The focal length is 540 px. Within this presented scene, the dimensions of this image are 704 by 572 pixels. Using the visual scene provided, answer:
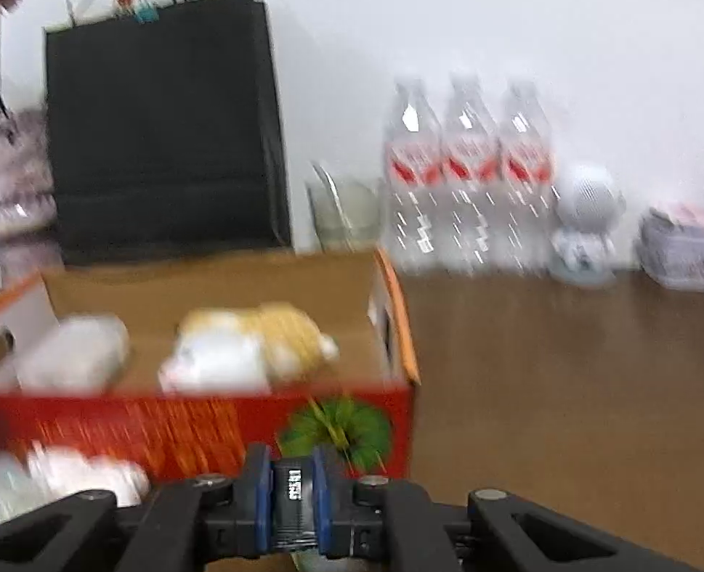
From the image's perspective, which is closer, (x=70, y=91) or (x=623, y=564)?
(x=623, y=564)

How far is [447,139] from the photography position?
562 mm

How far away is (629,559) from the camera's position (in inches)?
2.46

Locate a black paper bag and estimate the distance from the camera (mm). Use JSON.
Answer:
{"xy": [166, 125], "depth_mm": 509}

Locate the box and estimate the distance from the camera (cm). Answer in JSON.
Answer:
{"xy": [174, 430], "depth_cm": 25.9}

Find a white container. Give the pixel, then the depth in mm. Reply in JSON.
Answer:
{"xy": [79, 353], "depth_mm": 365}

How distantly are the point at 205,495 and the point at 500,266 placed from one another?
1.874 feet

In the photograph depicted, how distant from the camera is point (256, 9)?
18.42 inches

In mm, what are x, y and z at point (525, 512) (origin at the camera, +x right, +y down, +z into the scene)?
(30, 37, 83)

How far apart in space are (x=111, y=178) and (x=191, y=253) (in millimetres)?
121

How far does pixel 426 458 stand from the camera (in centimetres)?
30.7

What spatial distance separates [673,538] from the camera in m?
0.224

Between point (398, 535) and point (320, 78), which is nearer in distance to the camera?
point (398, 535)

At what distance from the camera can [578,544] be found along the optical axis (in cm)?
7.2

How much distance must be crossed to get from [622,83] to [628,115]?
0.130 ft

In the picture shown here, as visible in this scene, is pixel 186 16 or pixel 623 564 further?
pixel 186 16

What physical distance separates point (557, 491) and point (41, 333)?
0.448 m

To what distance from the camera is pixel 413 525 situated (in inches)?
3.12

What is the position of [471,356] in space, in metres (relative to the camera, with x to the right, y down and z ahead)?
(0.097, 0.056, 0.430)

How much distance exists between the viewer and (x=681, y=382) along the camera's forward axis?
0.369 m
